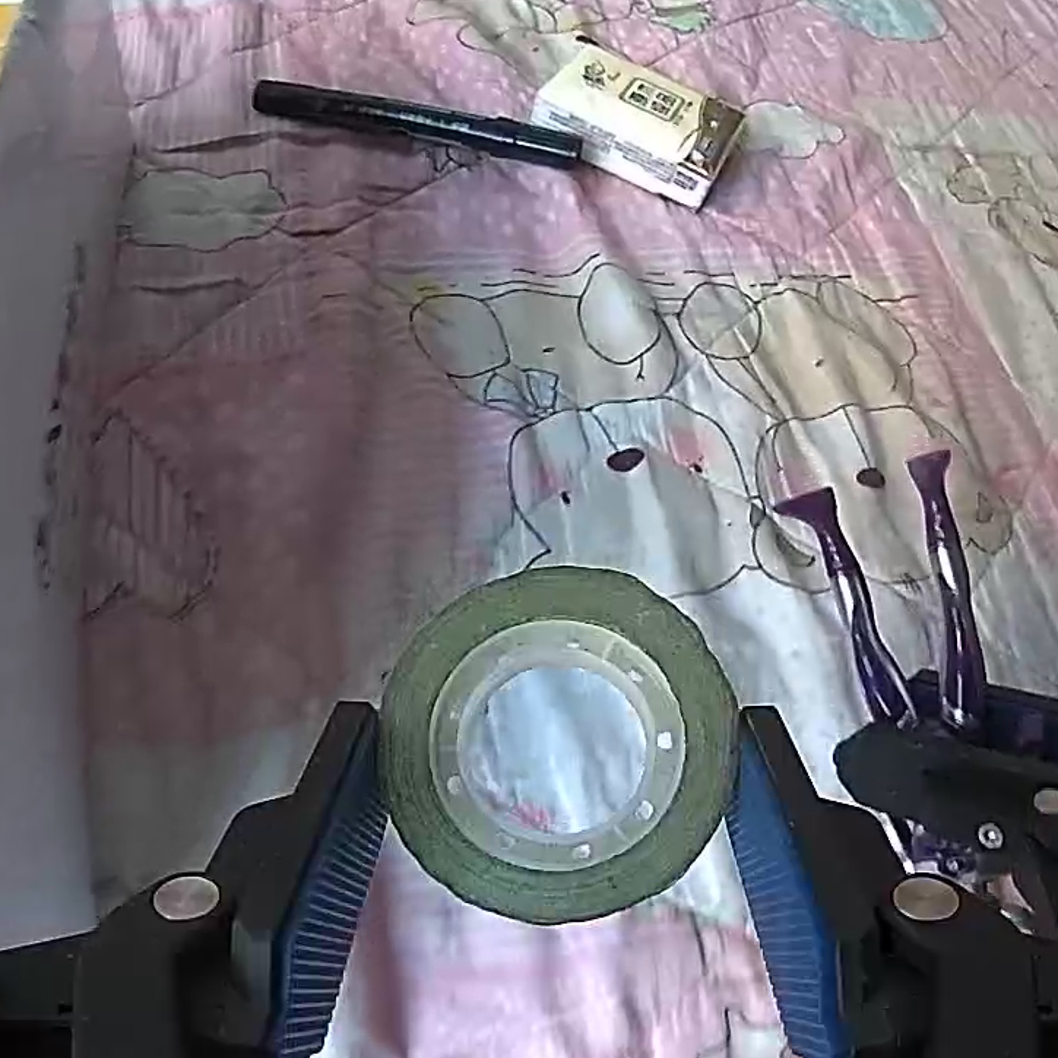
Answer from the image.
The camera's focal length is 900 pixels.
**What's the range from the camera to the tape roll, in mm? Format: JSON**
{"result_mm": 120}

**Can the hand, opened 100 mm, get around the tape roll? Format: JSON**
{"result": true}

